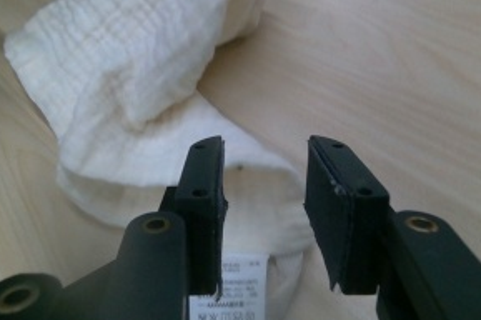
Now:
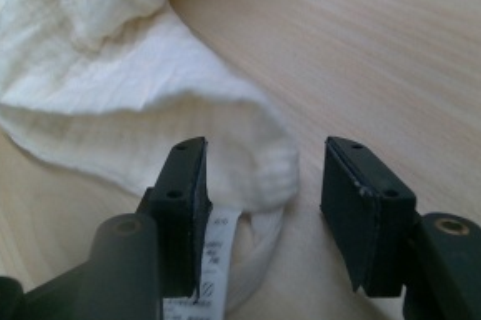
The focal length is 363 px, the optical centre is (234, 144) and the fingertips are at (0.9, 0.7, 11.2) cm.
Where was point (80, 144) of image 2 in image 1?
[134, 208]
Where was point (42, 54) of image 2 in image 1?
[106, 135]
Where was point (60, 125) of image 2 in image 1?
[117, 193]
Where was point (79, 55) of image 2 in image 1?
[129, 135]
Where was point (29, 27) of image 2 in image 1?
[96, 115]
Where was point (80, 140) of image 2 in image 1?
[133, 205]
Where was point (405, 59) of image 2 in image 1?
[389, 137]
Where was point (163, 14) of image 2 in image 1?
[194, 98]
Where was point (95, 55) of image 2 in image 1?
[140, 134]
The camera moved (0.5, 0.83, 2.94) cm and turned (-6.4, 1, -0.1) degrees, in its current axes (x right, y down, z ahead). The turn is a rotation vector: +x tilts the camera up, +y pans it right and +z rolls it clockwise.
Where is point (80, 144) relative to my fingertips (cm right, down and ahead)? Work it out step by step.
In image 1: (134, 208)
Lens distortion: small
Corrected for the turn = (134, 208) rotated by (6.4, -1, 0.1) degrees = (128, 167)
Parallax in x = 128 - 80 = 48 px
Pixels from centre = 128 - 234 = -106 px
Depth = (focal length * move right - pixels from centre * move ahead) / parallax = (363 * 0.5 - (-106) * 2.94) / 48 = (181.5 - (-311.64)) / 48 = 493.14 / 48 = 10.3 cm
Right of the camera = (x - centre x) * depth / focal length = (80 - 234) * 10.3 / 363 = -4.4 cm
Down from the camera = (y - centre y) * depth / focal length = (144 - 144) * 10.3 / 363 = 0.0 cm
Offset = (right, down, depth) - fingertips = (-4.4, 0.0, 10.3) - (0.9, 0.7, 11.2) = (-5.3, -0.7, -0.9) cm
Would closing now pinch that exact spot? no
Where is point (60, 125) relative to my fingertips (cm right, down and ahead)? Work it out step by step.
In image 1: (117, 193)
Lens distortion: small
Corrected for the turn = (117, 193) rotated by (6.4, -1, 0.1) degrees = (111, 152)
Parallax in x = 111 - 60 = 51 px
Pixels from centre = 111 - 234 = -123 px
Depth = (focal length * move right - pixels from centre * move ahead) / parallax = (363 * 0.5 - (-123) * 2.94) / 51 = (181.5 - (-361.62)) / 51 = 543.12 / 51 = 10.6 cm
Right of the camera = (x - centre x) * depth / focal length = (60 - 234) * 10.6 / 363 = -5.1 cm
Down from the camera = (y - centre y) * depth / focal length = (125 - 144) * 10.6 / 363 = -0.6 cm
Offset = (right, down, depth) - fingertips = (-5.1, -0.6, 10.6) - (0.9, 0.7, 11.2) = (-6.0, -1.3, -0.6) cm
Would closing now pinch that exact spot? no
